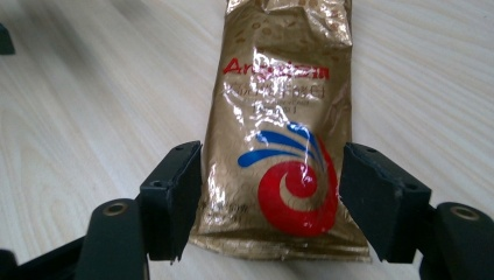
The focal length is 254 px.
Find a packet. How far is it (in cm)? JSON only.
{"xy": [280, 130], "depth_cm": 14.1}
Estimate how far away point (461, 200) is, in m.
0.14
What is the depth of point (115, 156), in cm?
17.0
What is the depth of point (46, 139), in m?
0.18
